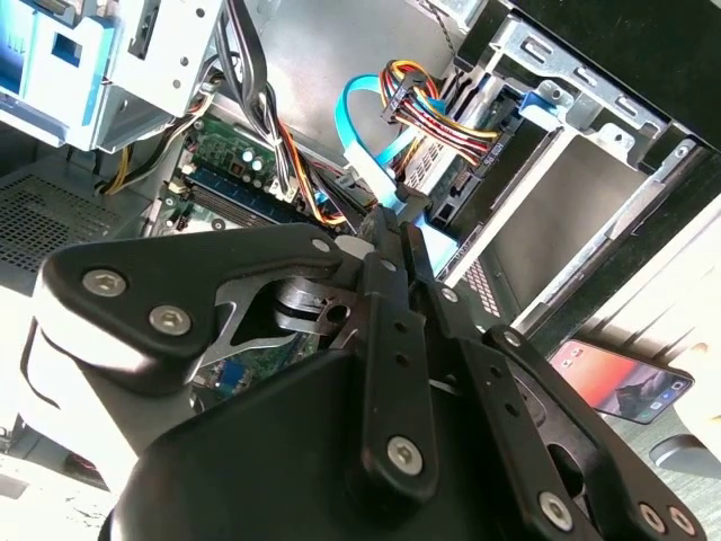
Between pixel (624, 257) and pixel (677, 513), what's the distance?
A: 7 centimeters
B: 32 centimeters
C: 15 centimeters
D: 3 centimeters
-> C
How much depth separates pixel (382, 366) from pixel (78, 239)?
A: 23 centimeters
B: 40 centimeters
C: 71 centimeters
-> A
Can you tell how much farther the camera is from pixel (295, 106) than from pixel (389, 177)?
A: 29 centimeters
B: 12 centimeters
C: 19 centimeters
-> C
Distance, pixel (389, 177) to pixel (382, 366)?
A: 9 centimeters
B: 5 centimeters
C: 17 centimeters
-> A
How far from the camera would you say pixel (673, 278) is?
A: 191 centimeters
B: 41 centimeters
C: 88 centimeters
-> B
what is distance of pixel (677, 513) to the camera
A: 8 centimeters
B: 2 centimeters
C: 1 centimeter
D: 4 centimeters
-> A
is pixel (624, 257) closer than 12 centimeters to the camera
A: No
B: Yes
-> A
